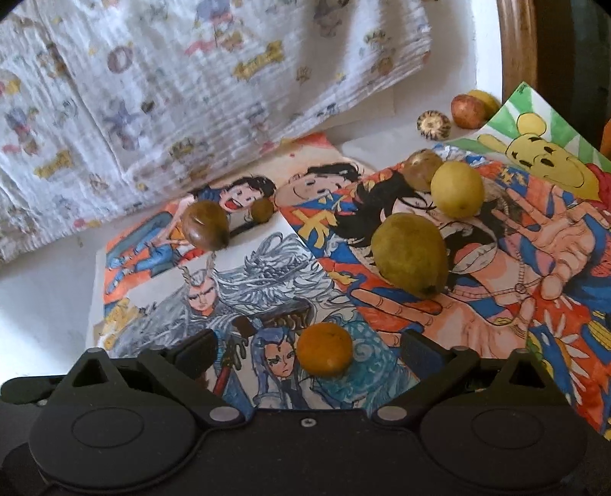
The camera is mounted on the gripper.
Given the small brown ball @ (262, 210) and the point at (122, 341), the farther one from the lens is the small brown ball @ (262, 210).
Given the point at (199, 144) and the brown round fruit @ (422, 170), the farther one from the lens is the point at (199, 144).
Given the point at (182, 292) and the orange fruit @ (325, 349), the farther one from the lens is the point at (182, 292).
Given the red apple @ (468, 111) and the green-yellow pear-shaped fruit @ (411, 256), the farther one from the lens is the red apple.
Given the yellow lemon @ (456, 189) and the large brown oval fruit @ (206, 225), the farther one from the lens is the large brown oval fruit.
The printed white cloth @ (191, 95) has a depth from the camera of 277 mm.
